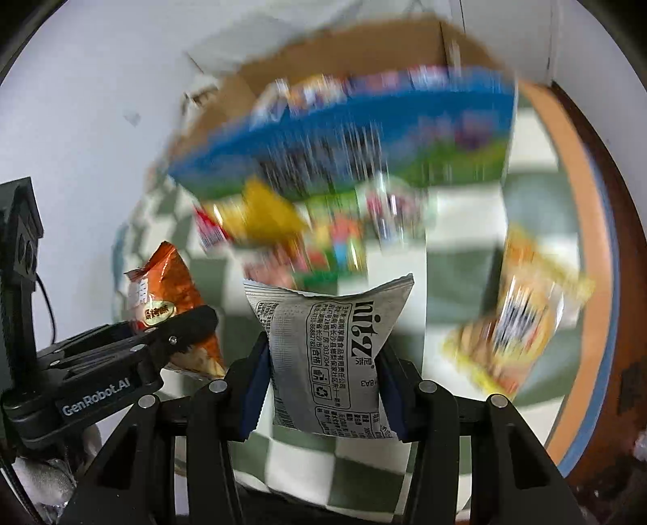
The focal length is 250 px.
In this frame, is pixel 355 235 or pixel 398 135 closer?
pixel 398 135

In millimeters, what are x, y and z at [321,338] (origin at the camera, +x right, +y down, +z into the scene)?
(-1, 31, 99)

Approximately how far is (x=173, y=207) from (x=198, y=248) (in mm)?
139

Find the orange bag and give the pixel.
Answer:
(169,298)

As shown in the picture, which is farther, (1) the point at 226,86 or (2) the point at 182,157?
(1) the point at 226,86

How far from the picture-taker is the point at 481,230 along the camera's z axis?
0.628ft

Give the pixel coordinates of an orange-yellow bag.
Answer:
[522, 323]

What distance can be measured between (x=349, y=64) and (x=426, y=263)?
13.52 inches

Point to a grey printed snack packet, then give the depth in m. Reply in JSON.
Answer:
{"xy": [329, 351], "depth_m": 0.097}

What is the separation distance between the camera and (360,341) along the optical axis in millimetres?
94

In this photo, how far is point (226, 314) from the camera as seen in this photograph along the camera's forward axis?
0.962 ft

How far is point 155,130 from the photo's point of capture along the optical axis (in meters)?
0.951

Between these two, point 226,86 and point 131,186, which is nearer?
point 226,86

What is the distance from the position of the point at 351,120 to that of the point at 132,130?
125.3cm

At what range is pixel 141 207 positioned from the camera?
18.60 inches

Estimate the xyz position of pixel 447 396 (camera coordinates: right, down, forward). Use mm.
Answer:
(39, 42, 64)

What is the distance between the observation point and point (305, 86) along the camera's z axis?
12.49 inches

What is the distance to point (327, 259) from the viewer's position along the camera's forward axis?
247 millimetres

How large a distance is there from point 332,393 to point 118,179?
1.221 meters

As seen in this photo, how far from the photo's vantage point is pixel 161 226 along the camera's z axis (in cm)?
39.7
